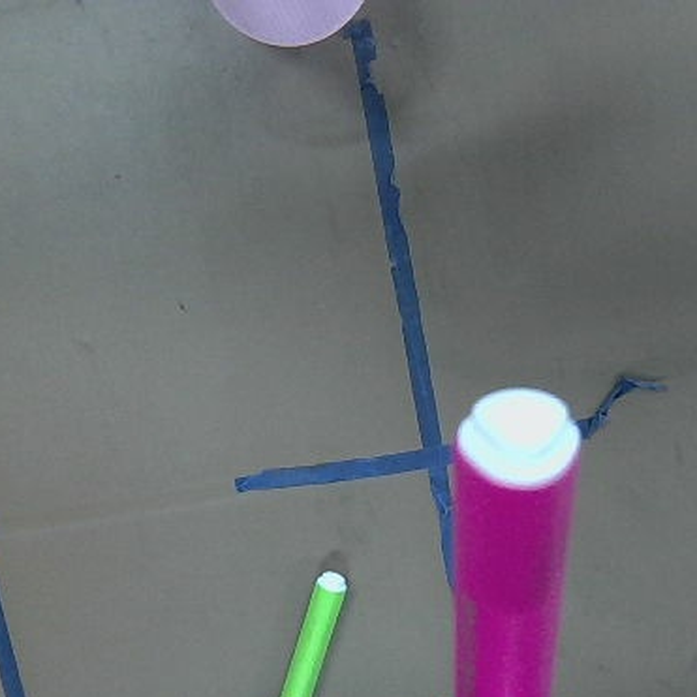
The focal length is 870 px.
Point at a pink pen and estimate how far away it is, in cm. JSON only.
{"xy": [519, 440], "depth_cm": 10.6}
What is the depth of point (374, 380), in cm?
43.1
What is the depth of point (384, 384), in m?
0.431
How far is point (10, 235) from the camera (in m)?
0.422
